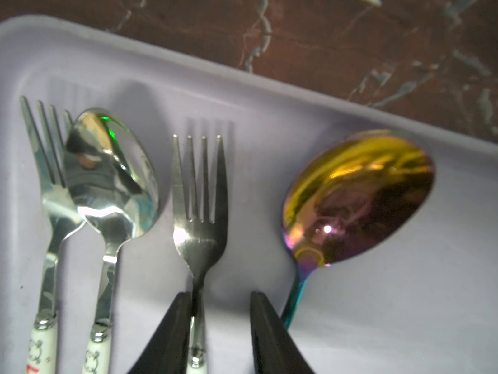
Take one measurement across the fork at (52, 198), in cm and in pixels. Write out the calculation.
True size ~ 12.1 cm
Edges: (50, 105), (56, 357)
Size in pixels = sqrt((56 - 50)**2 + (357 - 105)**2) = 252 px
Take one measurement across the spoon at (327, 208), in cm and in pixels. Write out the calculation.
True size ~ 3.5 cm
Edges: (298, 176), (365, 250)
Size in pixels = sqrt((365 - 298)**2 + (250 - 176)**2) = 100 px
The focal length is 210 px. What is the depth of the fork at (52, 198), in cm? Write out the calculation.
Depth = focal length * true size / size in pixels = 210 * 12.1 / 252 = 10.1 cm
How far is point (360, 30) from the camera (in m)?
0.071
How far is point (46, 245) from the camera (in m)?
0.101
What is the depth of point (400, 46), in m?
0.071
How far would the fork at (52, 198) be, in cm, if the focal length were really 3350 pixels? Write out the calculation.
Depth = focal length * true size / size in pixels = 3350 * 12.1 / 252 = 160.9 cm
